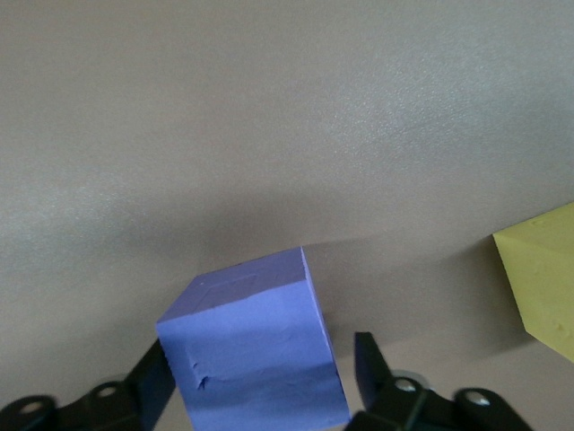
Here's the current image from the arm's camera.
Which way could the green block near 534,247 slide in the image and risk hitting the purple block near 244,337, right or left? left
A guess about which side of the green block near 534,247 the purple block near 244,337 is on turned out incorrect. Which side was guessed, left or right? right
